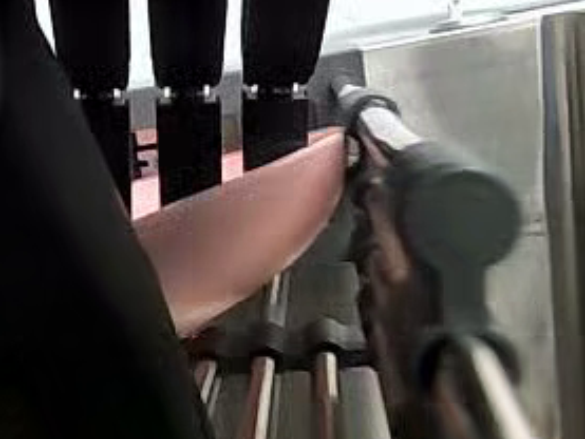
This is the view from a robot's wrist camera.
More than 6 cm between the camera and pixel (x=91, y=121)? yep
